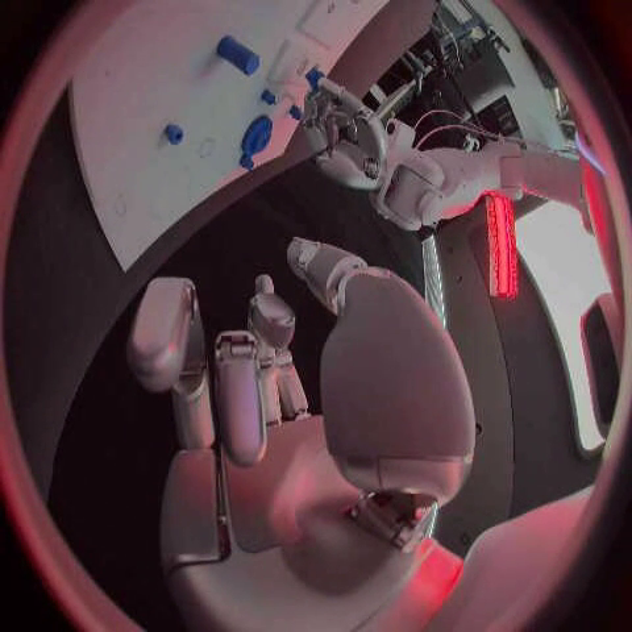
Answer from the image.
**Question:** Need depth of the spot at pixel (242,134) from the camera. In inches, please. Round it.
**Answer:** ~8 inches.

**Question:** Which is nearer to the camera, would you say: the spot at pixel (167,181) or the spot at pixel (216,153)?
**Answer:** The spot at pixel (167,181).

**Question:** What depth would a depth sensor at the camera report for the spot at pixel (229,159), in inches? Round it.
**Answer:** ~9 inches.

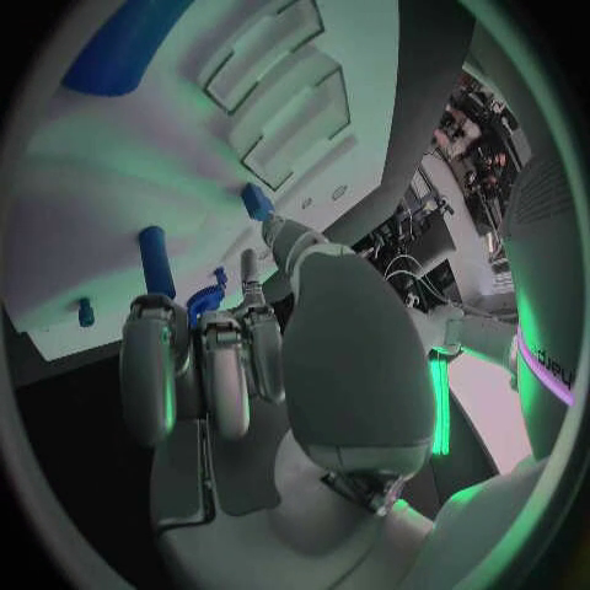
**Question:** Need depth of the spot at pixel (209,160) from the camera. In inches, please. Round it.
**Answer:** ~3 inches.

**Question:** Which is nearer to the camera, would you say: the spot at pixel (189,230) or the spot at pixel (411,210)?
**Answer:** The spot at pixel (189,230).

**Question:** What depth would a depth sensor at the camera report for the spot at pixel (149,284), in inches? Round it.
**Answer:** ~3 inches.

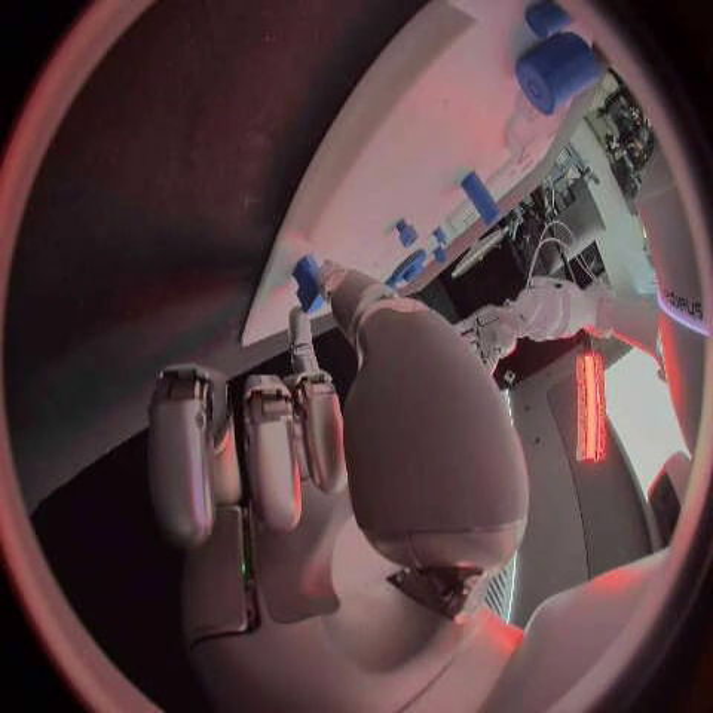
**Question:** Need depth of the spot at pixel (275,282) from the camera. In inches, please. Round it.
**Answer:** ~5 inches.

**Question:** Which is nearer to the camera, would you say: the spot at pixel (496,236) or the spot at pixel (207,288)?
**Answer:** The spot at pixel (207,288).

**Question:** What depth would a depth sensor at the camera report for the spot at pixel (326,184), in inches? Round it.
**Answer:** ~3 inches.

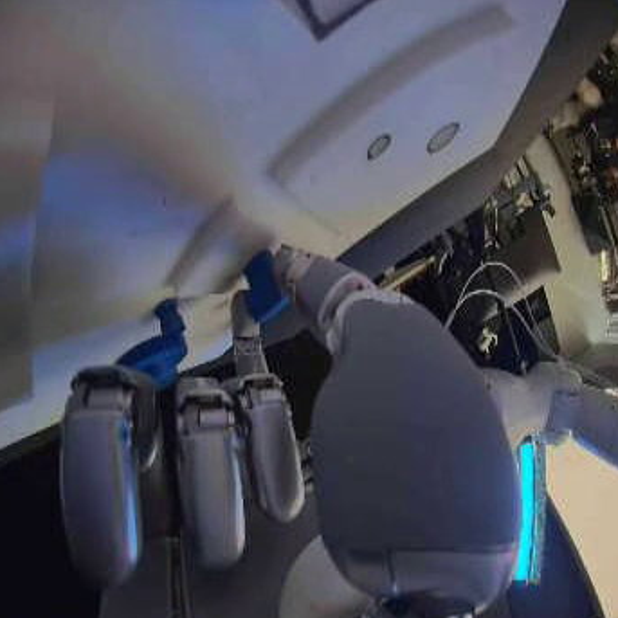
**Question:** Need depth of the spot at pixel (260,190) from the camera. In inches, please. Round it.
**Answer:** ~4 inches.

**Question:** Which is nearer to the camera, would you say: the spot at pixel (233,263) or the spot at pixel (391,98)?
**Answer:** The spot at pixel (391,98).

**Question:** What depth would a depth sensor at the camera report for the spot at pixel (244,269), in inches? Round it.
**Answer:** ~5 inches.

